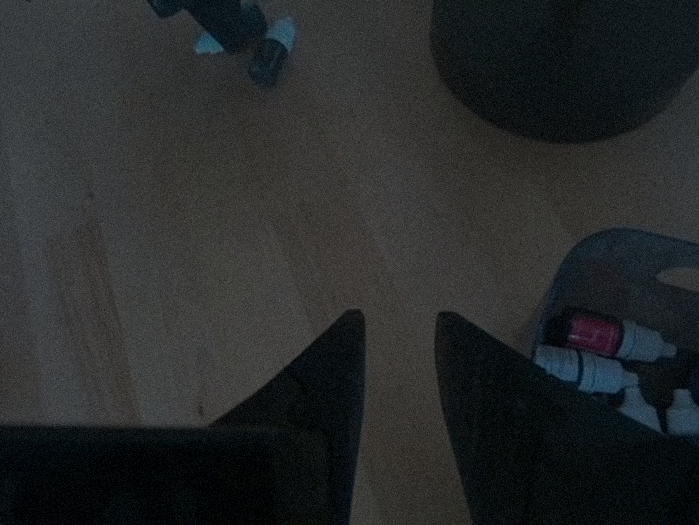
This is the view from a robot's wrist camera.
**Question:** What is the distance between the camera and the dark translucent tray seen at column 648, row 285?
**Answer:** 18.4 cm

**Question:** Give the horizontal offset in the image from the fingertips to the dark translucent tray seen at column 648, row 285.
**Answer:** Right: 10.3 cm

